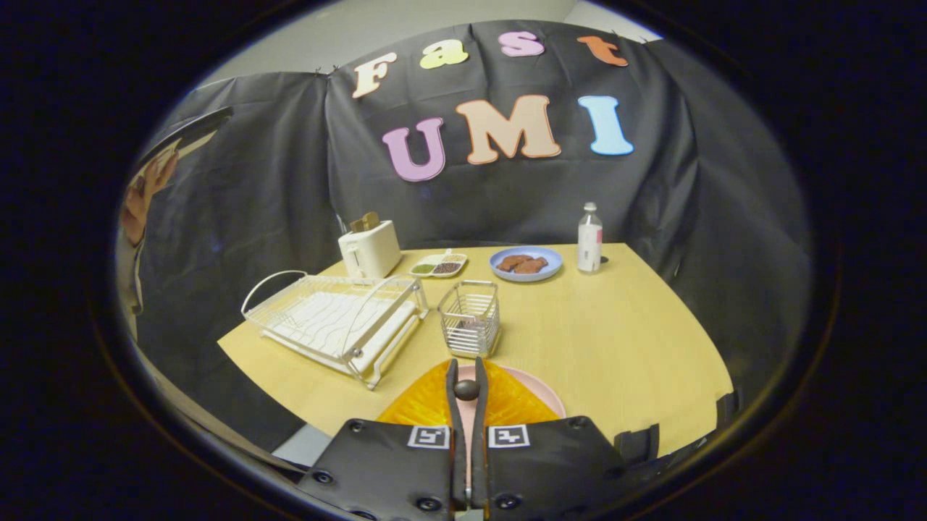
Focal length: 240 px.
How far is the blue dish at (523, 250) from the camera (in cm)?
68.4
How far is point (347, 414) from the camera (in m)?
0.273
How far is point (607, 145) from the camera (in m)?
0.628
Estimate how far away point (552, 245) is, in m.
0.783
